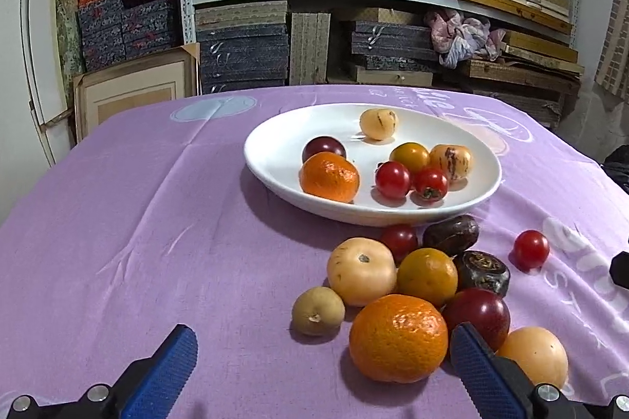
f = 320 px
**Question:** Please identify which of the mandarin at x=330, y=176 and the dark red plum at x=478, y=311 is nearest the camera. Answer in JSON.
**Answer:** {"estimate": "dark red plum"}

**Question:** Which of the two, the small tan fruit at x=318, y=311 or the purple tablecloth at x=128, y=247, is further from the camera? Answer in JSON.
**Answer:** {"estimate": "purple tablecloth"}

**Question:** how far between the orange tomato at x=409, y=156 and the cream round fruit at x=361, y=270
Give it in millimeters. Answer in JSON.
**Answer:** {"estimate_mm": 141}

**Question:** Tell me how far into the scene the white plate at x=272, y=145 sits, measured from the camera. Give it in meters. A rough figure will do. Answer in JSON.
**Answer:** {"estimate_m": 0.33}

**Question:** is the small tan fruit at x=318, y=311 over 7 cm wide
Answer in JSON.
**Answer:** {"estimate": false}

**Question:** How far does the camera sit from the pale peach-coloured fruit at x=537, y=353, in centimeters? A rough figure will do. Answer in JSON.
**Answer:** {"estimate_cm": 13}

